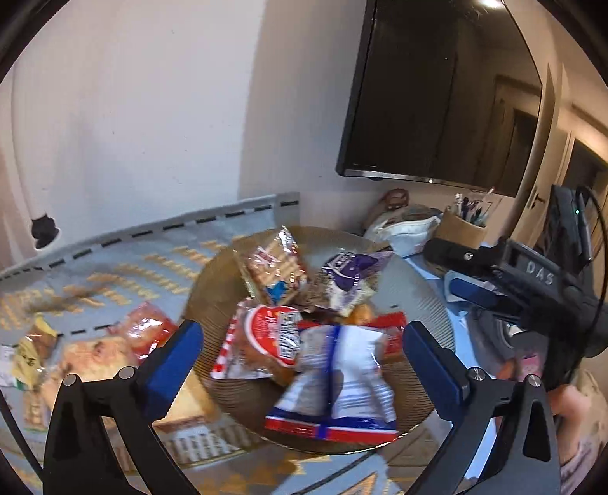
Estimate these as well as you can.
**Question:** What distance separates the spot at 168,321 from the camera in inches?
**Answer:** 8.9

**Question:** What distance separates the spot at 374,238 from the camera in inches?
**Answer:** 15.7

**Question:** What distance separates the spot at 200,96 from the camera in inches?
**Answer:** 9.0

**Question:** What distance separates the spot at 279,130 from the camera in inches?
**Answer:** 11.9

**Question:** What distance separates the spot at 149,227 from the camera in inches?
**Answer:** 8.9

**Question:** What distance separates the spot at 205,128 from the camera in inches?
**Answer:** 10.1

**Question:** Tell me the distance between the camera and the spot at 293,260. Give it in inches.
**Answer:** 11.3

